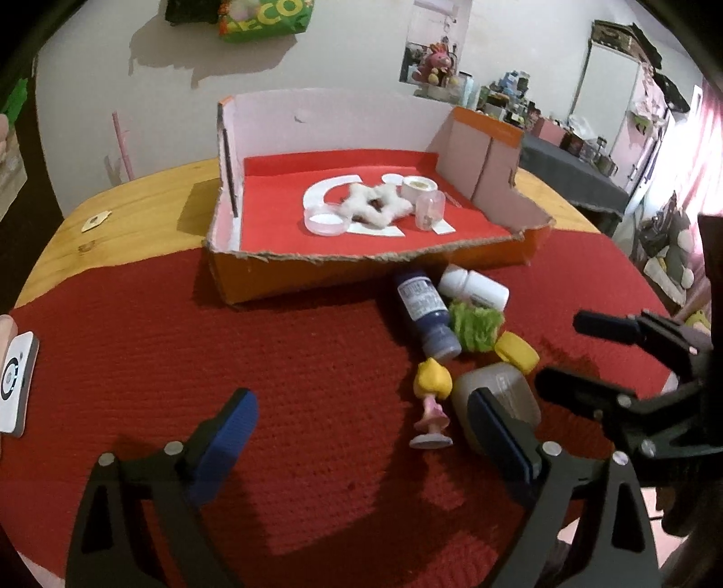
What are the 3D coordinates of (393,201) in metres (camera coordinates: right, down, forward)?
(0.030, -0.104, 0.243)

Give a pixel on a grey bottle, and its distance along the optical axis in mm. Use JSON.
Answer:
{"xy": [502, 389], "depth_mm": 132}

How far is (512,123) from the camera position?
2.872 feet

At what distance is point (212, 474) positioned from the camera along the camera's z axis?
0.065m

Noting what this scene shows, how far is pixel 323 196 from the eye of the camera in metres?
0.265

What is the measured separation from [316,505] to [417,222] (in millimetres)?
227

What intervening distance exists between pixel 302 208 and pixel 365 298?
0.124 meters

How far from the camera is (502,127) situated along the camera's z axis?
0.714 ft

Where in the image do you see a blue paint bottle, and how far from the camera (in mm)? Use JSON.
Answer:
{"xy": [427, 312], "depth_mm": 152}

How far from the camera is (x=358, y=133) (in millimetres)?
285

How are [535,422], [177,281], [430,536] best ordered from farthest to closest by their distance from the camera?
[177,281]
[535,422]
[430,536]

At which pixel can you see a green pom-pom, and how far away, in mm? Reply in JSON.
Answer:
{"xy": [475, 328], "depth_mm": 153}

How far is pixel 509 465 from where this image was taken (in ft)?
0.223

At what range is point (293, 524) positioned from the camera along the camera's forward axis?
96 millimetres

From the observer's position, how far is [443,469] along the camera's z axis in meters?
0.120

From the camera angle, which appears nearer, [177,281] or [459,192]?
[177,281]

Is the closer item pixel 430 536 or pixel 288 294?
pixel 430 536

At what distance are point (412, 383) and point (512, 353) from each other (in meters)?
0.062

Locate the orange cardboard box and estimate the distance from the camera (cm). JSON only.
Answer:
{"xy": [362, 269], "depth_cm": 15.9}

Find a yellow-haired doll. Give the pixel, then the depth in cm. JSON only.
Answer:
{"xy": [434, 407], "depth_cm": 12.7}

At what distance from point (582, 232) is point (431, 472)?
45.9 cm

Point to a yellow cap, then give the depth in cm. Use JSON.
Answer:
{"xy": [518, 353], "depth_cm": 14.3}

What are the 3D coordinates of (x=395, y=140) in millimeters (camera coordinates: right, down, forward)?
(43, -220, 303)
